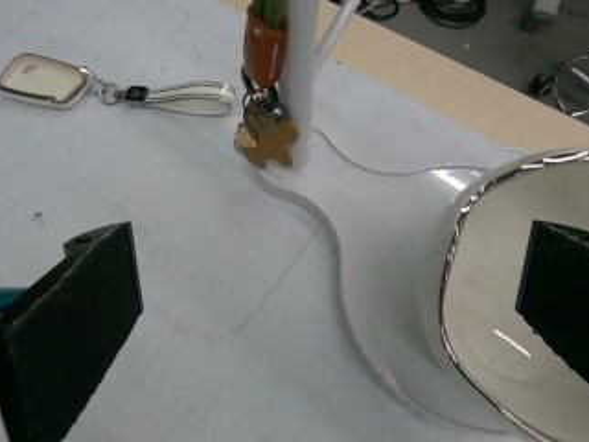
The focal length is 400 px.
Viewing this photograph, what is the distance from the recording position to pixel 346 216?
0.868 feet

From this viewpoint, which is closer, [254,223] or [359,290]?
[359,290]

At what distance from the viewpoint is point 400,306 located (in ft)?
0.789

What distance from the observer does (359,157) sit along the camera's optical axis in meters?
0.300

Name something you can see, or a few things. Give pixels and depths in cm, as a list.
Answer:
- clover charm [265, 111]: 22.5 cm
- glossy chrome-rimmed bowl [485, 304]: 23.5 cm
- white post [300, 65]: 20.2 cm

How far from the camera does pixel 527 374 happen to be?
0.729 feet

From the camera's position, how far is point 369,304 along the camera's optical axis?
240mm

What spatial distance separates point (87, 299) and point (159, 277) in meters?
0.195

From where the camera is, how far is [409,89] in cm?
35.5

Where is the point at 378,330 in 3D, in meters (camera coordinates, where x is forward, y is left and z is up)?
(0.234, -0.049, -0.064)

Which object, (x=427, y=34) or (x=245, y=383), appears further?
(x=427, y=34)

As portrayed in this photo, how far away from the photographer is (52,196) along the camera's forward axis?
0.284 meters

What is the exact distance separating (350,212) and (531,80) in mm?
1172

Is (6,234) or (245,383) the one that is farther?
(6,234)

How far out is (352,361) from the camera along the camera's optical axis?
0.784 ft

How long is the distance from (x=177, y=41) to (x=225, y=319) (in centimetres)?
25.0

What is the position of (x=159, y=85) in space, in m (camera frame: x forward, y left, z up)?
(0.329, 0.112, 0.112)

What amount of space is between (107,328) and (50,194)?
9.91 inches
